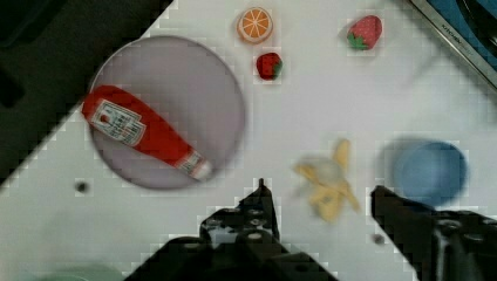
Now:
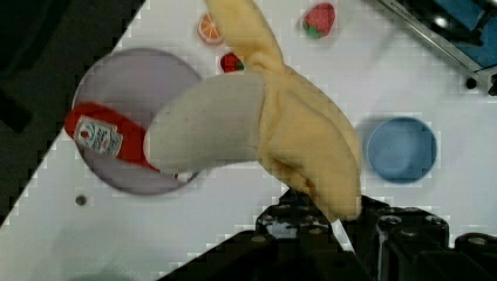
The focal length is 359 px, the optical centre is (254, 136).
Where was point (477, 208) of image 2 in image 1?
hidden
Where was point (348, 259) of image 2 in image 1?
on the gripper
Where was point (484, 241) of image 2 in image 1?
on the gripper
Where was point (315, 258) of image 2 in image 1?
on the gripper
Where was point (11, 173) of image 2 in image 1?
out of view
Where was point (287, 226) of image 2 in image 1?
on the gripper
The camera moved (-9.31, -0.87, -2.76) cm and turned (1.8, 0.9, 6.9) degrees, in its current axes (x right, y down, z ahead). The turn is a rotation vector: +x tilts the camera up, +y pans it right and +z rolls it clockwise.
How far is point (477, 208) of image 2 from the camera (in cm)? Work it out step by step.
In image 1: hidden, so can't triangulate
Estimated depth ≈ 64.8 cm
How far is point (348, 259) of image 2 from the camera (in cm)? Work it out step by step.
In image 1: it moves with the camera, so can't triangulate
Estimated depth ≈ 8.7 cm
